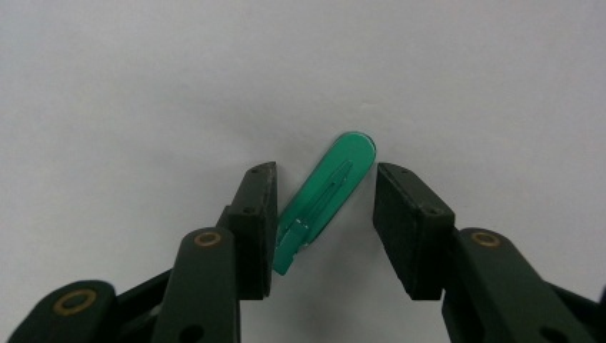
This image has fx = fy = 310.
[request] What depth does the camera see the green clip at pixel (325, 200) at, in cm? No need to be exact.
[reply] 11cm
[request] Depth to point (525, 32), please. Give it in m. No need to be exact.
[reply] 0.10m
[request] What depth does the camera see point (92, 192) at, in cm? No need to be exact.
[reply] 11cm
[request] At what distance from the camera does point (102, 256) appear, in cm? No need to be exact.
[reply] 11cm
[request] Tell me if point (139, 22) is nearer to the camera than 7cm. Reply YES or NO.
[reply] NO
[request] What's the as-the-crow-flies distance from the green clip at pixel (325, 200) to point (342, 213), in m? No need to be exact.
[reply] 0.01m
